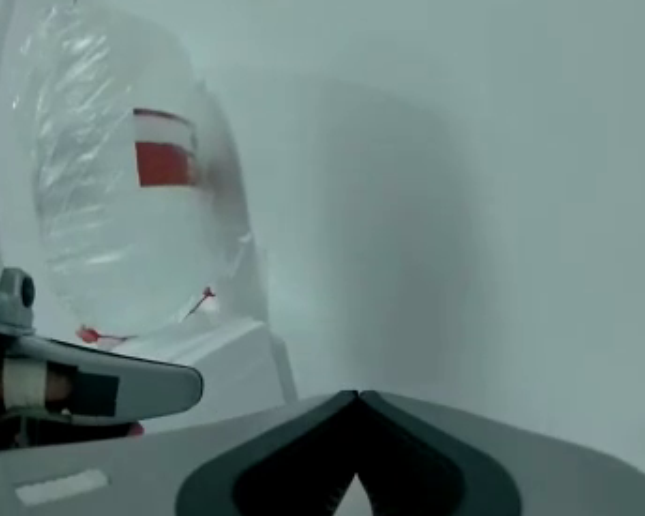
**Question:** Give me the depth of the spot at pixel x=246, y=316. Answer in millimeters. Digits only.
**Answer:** 467

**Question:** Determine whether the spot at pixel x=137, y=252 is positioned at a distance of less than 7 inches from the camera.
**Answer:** No.

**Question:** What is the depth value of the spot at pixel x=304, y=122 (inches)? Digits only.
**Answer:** 15.2

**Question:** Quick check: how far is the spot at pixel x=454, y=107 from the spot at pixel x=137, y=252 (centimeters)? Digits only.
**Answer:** 41.6

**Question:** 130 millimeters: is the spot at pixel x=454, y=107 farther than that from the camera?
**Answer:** Yes.

